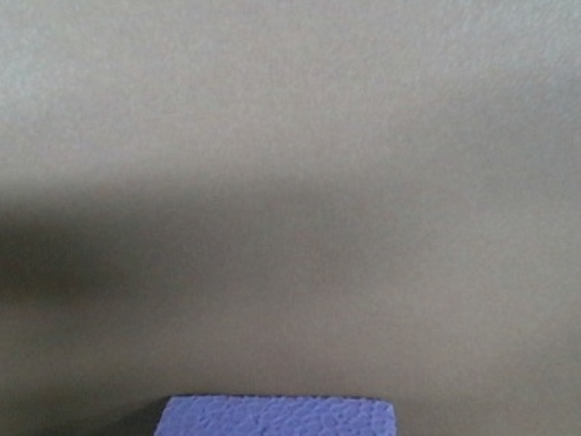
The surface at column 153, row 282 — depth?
166 mm
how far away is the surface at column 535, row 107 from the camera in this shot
152 mm
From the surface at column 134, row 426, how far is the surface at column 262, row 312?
48 mm
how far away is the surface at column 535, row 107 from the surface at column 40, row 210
125 mm
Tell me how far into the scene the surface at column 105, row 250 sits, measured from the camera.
166 mm
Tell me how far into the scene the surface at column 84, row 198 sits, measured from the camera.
164 mm
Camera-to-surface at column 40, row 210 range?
166 mm
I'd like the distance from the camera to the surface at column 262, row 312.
166 mm
